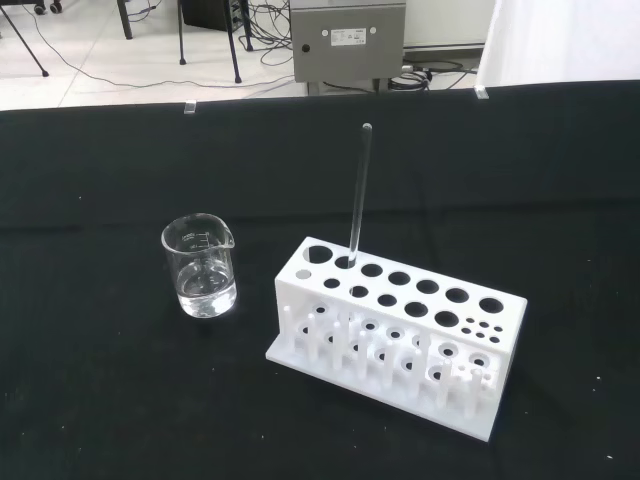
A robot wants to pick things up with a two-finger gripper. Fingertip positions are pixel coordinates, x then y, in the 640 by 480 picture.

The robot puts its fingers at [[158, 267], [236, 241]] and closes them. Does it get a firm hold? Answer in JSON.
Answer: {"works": true}

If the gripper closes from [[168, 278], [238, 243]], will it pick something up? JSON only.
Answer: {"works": true}

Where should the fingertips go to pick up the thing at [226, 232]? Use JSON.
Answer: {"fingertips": [[156, 261], [241, 244]]}

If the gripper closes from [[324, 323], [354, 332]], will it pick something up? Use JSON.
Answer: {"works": false, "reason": "too_narrow"}

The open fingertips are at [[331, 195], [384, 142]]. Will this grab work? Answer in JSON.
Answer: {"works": true}

